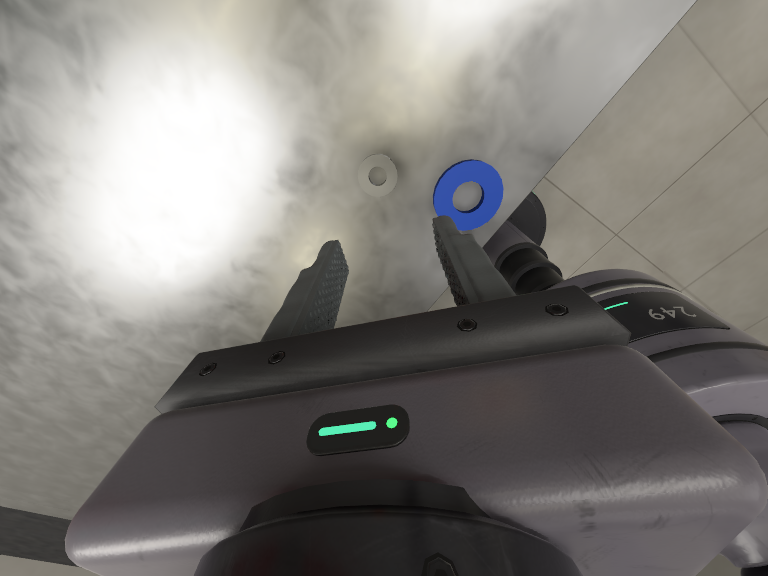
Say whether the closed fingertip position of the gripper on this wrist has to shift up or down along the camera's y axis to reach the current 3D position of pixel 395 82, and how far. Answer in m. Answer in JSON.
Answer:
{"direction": "up", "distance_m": 0.228}

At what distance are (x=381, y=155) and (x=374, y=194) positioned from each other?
5.3 centimetres

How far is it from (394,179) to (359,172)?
0.050m

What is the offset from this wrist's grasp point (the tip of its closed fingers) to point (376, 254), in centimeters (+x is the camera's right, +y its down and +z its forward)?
(-1.6, -2.9, 28.6)

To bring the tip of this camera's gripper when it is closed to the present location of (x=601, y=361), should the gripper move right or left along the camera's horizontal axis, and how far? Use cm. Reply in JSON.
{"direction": "right", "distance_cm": 3.7}

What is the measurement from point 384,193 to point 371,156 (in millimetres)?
52

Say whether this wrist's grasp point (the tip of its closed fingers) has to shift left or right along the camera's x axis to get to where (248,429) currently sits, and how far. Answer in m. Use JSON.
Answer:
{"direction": "left", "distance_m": 0.030}

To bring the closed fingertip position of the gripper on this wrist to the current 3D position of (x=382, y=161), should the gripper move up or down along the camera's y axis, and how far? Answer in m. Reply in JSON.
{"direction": "up", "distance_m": 0.146}

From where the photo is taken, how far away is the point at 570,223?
135.9 centimetres

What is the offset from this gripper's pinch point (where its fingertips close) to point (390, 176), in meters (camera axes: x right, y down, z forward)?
(0.006, -0.129, 0.209)

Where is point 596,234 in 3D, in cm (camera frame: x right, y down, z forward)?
(105.5, -26.6, 138.7)

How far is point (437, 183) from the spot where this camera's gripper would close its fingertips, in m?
0.262

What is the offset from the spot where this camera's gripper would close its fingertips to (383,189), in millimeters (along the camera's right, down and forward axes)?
(-4, -114, 219)

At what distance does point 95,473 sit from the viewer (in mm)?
865

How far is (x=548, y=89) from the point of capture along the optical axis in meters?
0.350

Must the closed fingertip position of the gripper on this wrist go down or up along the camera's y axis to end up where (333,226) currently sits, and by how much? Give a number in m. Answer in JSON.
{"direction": "up", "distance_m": 0.070}

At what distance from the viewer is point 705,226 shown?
1361 mm

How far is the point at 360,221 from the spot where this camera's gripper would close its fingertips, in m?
0.271

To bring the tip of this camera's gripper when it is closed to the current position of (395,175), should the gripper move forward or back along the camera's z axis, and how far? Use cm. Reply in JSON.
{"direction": "forward", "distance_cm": 20.9}

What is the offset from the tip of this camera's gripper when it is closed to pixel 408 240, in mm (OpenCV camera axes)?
(37, -50, 273)
